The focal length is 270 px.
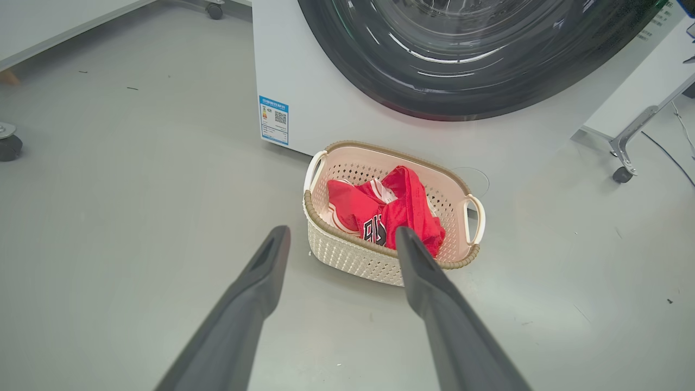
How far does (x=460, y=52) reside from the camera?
41.2cm

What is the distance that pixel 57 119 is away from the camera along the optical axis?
505 mm

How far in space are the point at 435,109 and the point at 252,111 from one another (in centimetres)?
47.1

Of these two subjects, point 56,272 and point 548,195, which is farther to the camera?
point 548,195

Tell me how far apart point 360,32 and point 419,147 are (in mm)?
233

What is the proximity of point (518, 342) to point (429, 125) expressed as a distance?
1.437 feet

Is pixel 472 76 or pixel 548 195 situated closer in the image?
pixel 472 76

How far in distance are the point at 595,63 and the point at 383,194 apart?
371 millimetres

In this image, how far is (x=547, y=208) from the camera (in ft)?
2.518

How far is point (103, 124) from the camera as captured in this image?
532mm

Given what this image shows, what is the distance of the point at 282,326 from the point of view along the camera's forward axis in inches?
15.85

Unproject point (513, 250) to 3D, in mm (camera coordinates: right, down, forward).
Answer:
(392, 101, 627)

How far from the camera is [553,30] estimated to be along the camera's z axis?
1.180 feet

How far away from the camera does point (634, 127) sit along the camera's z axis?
3.207ft

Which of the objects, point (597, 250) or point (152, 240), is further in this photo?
point (597, 250)

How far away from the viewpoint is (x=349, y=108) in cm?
51.9

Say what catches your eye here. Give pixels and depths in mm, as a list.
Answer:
- washing machine (326, 98): 521 mm

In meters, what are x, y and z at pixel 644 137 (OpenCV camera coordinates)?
(1.653, -0.400, 1.405)
